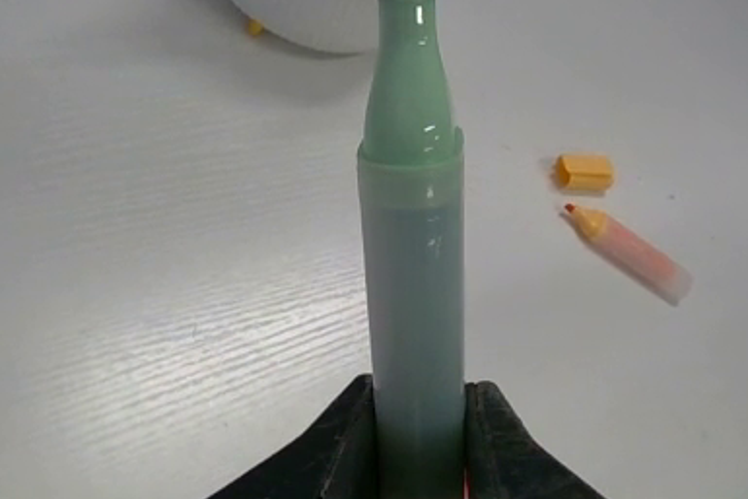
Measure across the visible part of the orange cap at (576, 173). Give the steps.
Real span ≈ 4.3 cm
Edge pixels: (554, 173), (614, 173)
Span in the image = 614 − 554 = 60 px
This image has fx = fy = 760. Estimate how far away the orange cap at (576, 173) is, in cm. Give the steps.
Distance from the camera = focal length × real span ÷ span in the image = 760 × 4.3 ÷ 60 = 54.5 cm
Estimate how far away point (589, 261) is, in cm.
50.2
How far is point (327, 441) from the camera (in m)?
0.107
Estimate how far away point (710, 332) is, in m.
0.525
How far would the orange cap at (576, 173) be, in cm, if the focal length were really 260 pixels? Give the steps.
Distance from the camera = focal length × real span ÷ span in the image = 260 × 4.3 ÷ 60 = 18.6 cm
